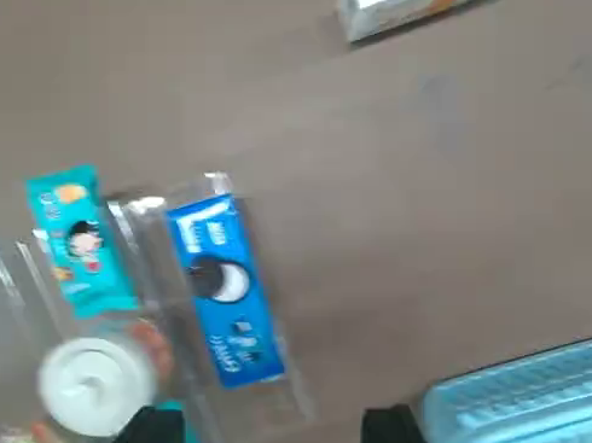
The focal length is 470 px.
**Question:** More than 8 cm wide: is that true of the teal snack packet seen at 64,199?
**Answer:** no

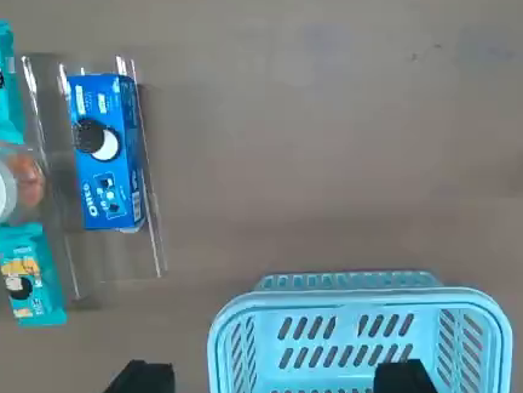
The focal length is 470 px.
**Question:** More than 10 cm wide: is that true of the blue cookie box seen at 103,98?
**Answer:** no

